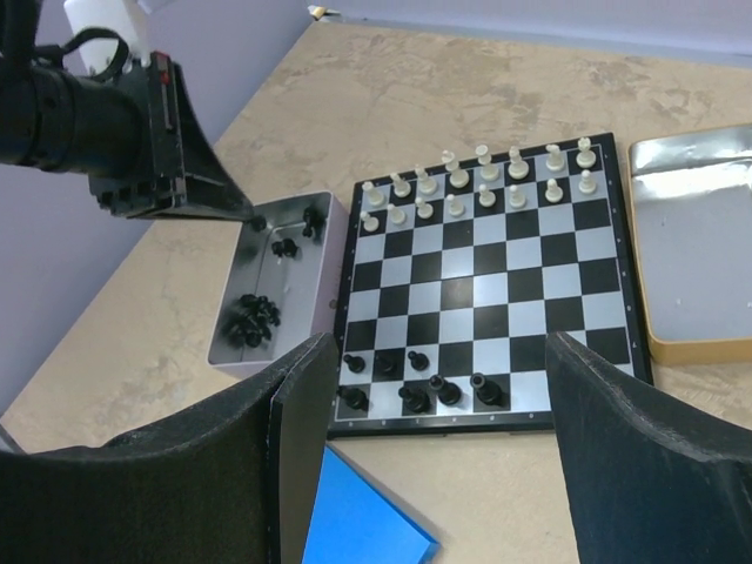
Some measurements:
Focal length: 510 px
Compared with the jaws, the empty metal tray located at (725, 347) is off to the right.
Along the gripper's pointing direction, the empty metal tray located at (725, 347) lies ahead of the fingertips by 4.3 inches.
